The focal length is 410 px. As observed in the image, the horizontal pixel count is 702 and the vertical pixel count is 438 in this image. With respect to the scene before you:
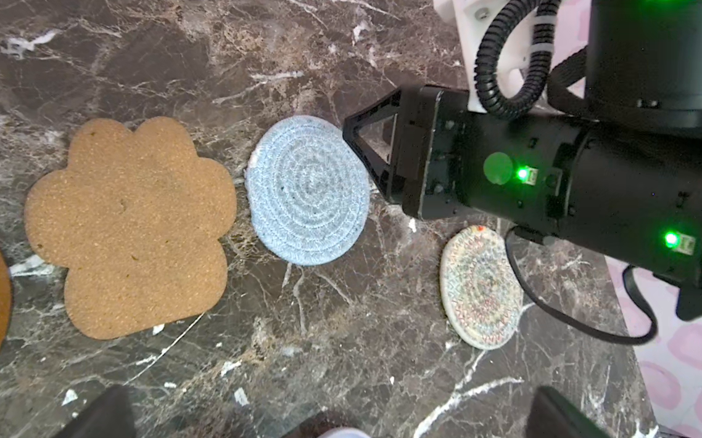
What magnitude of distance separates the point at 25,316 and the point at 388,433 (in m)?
0.251

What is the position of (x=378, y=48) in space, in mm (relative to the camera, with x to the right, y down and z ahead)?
(25, -152, 380)

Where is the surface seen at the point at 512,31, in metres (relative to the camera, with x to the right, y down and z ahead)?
(0.074, -0.082, 0.189)

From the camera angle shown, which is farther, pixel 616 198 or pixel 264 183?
pixel 264 183

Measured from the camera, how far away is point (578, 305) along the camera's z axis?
495 millimetres

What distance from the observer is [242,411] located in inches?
10.74

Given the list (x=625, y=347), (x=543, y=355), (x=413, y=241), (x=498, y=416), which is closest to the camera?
(x=413, y=241)

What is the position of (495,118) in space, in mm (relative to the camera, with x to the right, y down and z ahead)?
(73, -49, 211)

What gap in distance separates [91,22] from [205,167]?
11.3cm

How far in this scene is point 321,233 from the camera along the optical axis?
31.3 centimetres

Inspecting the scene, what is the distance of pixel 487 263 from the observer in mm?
410

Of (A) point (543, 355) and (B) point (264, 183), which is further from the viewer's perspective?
(A) point (543, 355)

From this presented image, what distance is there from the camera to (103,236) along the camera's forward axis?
23.3cm

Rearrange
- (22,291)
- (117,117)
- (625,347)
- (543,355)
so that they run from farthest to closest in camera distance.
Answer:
(625,347) → (543,355) → (117,117) → (22,291)

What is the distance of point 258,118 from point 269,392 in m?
0.178

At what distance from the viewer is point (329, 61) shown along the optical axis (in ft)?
1.139

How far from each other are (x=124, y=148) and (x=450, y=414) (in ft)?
1.037

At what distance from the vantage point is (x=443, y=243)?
1.286 feet

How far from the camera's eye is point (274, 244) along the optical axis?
0.291m

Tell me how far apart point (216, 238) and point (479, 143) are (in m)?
0.170

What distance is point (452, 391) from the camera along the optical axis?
1.223ft

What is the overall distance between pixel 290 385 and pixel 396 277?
4.63 inches

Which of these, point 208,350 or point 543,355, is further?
point 543,355
